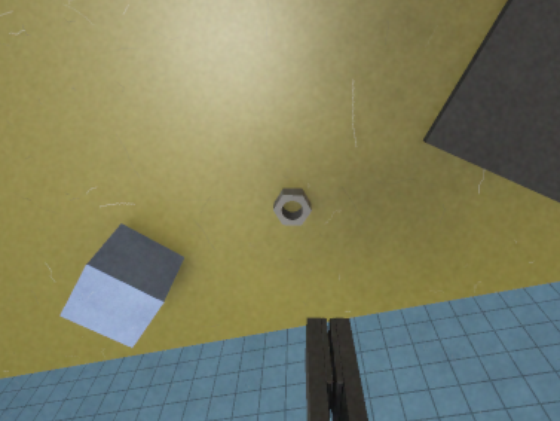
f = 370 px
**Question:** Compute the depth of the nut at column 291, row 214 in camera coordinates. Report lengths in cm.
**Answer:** I'd say 18.3 cm.

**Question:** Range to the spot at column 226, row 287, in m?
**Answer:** Depth: 0.210 m.

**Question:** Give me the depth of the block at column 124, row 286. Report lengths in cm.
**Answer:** 16.6 cm.

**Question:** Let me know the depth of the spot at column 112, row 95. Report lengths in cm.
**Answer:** I'd estimate 16.5 cm.

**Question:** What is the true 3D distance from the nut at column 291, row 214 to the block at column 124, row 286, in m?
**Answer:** About 0.084 m, straight-line.

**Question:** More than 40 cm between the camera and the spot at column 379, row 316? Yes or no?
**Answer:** Yes

